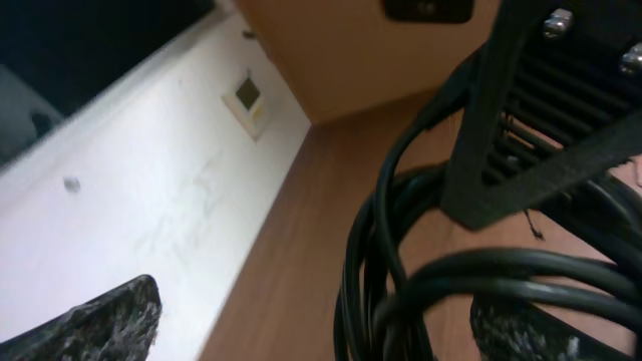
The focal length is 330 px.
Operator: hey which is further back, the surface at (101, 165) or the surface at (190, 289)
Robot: The surface at (190, 289)
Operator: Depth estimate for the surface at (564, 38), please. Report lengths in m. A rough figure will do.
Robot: 0.09 metres
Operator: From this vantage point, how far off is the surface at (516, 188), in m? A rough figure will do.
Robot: 0.10 metres
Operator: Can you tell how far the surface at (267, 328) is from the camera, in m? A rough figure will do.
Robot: 0.53 metres
